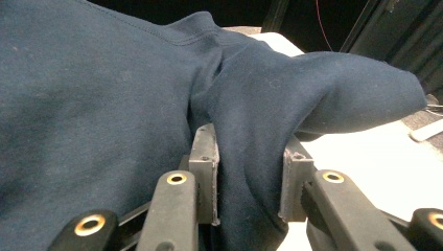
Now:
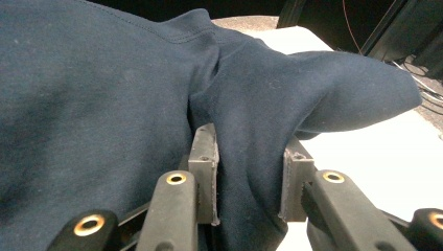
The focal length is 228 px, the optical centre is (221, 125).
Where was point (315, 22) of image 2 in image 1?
[295, 30]
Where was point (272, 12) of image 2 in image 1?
[255, 22]
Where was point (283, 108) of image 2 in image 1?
moved
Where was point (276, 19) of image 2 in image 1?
[259, 29]
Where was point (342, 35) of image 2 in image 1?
[320, 41]
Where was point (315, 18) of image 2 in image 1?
[295, 26]
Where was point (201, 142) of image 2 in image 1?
moved
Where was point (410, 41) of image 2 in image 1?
[382, 45]
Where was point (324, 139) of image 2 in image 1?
hidden
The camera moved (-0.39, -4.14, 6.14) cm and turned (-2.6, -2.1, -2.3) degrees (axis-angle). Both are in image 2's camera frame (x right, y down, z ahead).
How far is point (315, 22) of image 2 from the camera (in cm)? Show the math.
Same point in image 1: (295, 30)
Lens distortion: small
With the camera's turn undone = (295, 30) rotated by (2.6, 2.1, 2.3) degrees = (310, 20)
Shift in x = 310 - 315 = -5 px, too small to triangulate
Depth by eye ≈ 141.0 cm
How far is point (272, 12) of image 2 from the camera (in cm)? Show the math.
Same point in image 1: (255, 22)
Lens distortion: small
With the camera's turn undone = (255, 22) rotated by (2.6, 2.1, 2.3) degrees = (269, 10)
Shift in x = 269 - 272 = -3 px, too small to triangulate
Depth by eye ≈ 141.9 cm
